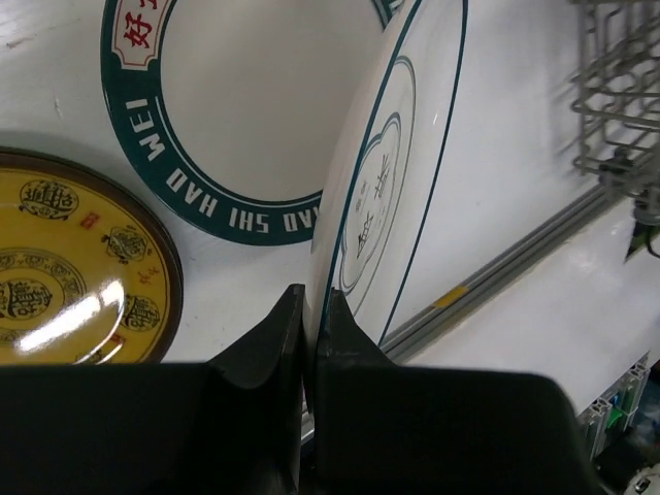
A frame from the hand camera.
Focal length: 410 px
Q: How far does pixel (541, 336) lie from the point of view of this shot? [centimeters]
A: The depth is 52.8cm.
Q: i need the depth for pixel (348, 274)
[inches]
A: 6.7in, roughly.
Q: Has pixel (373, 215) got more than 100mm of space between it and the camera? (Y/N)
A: Y.
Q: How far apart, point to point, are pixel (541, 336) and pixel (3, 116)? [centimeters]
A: I get 57.5cm.
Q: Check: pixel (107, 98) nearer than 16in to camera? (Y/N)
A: Y.
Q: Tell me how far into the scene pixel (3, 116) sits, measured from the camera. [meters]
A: Approximately 0.170m.
